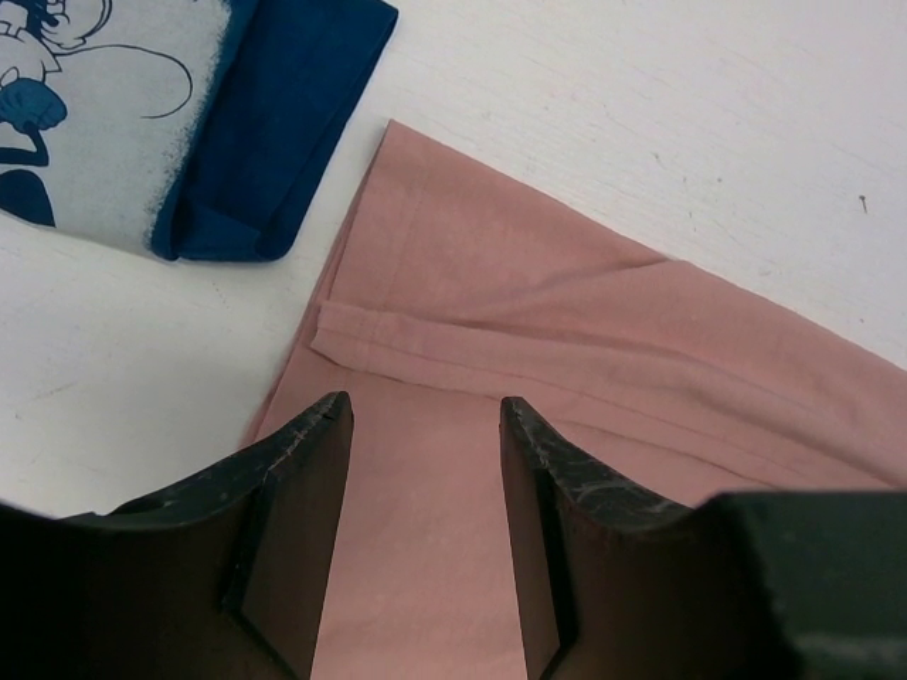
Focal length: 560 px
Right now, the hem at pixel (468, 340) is 11.7 centimetres from the gripper tips.
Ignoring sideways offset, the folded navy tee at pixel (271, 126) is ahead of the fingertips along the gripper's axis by 15.3 centimetres.
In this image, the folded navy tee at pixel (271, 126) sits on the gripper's left.
